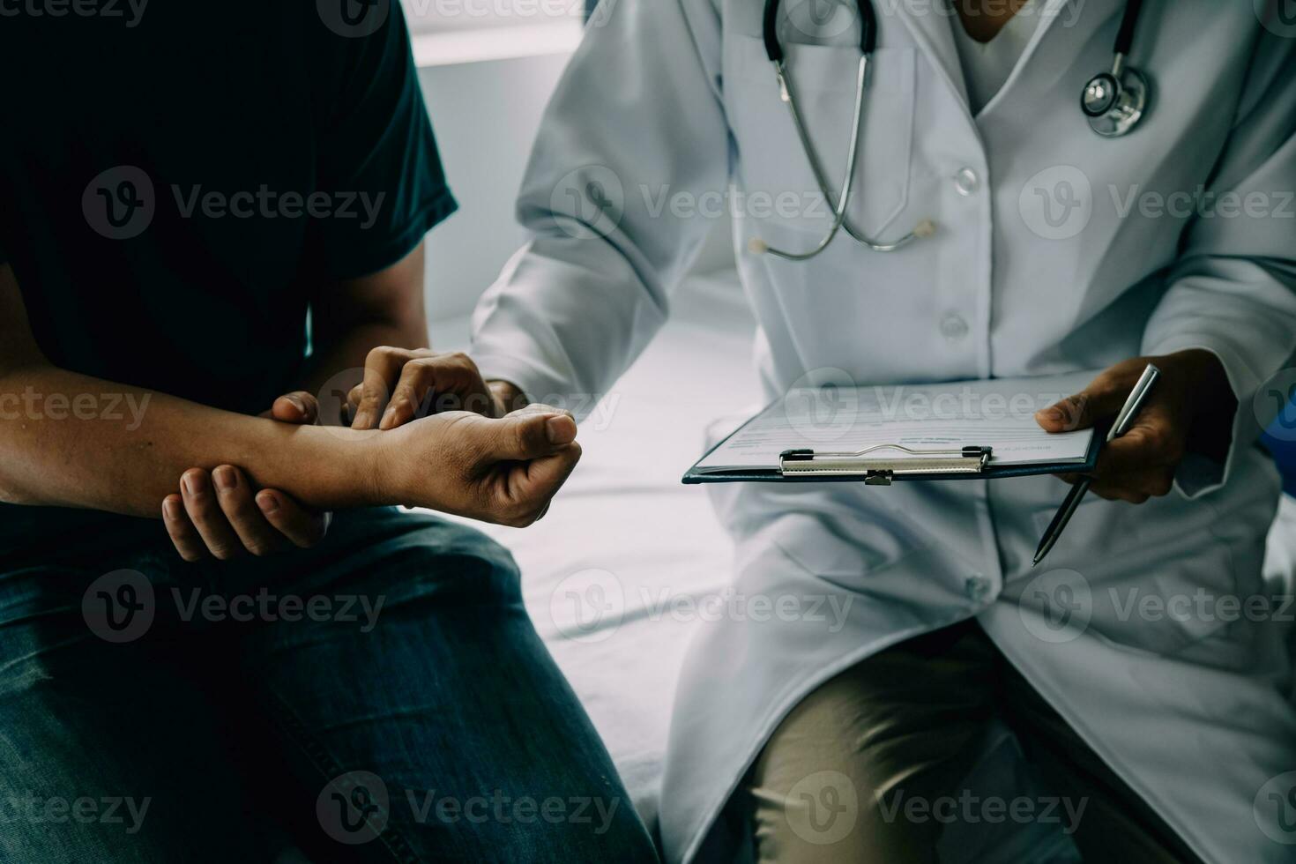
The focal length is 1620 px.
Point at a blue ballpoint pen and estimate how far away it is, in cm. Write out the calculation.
Pixel: (1088, 482)
Edges: (1033, 565), (1155, 368)
Apparent span = sqrt((1155 - 1033)^2 + (565 - 368)^2) = 232 px
True span ≈ 13.4 cm
Distance = focal length * true span / apparent span = 1620 * 13.4 / 232 = 93.6 cm
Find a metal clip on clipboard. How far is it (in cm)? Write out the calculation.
Pixel: (882, 465)
Edges: (779, 465), (989, 460)
Apparent span = sqrt((989 - 779)^2 + (465 - 460)^2) = 210 px
True span ≈ 11.3 cm
Distance = focal length * true span / apparent span = 1620 * 11.3 / 210 = 87.2 cm
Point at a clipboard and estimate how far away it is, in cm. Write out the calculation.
Pixel: (904, 453)
Edges: (683, 477), (1099, 438)
Apparent span = sqrt((1099 - 683)^2 + (477 - 438)^2) = 418 px
True span ≈ 22.7 cm
Distance = focal length * true span / apparent span = 1620 * 22.7 / 418 = 88.0 cm
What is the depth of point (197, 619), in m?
1.043
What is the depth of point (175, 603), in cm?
102.9
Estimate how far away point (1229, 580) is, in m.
1.053
